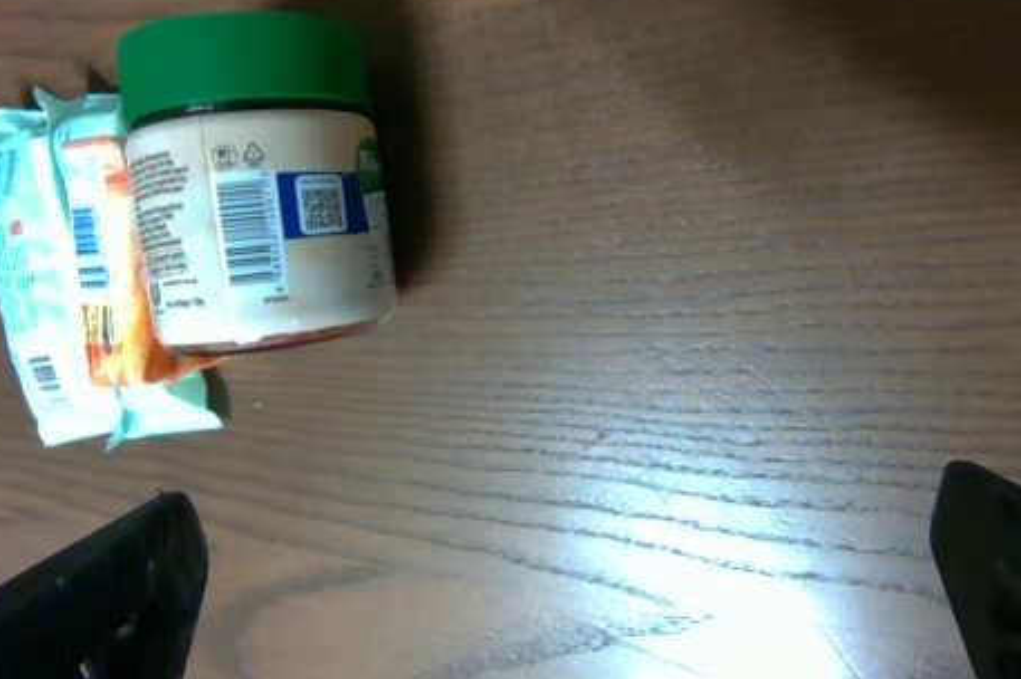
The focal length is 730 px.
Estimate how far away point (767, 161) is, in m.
0.190
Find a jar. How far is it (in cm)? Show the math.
Position in the image: (251, 148)
Endpoints: (232, 11), (280, 347)
Size in pixels = sqrt((280 - 232)^2 + (347 - 11)^2) = 339 px
Actual size ≈ 8.5 cm
Depth = focal length * actual size / size in pixels = 730 * 8.5 / 339 = 18.3 cm
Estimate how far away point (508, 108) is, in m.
0.214
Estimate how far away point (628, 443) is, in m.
0.213
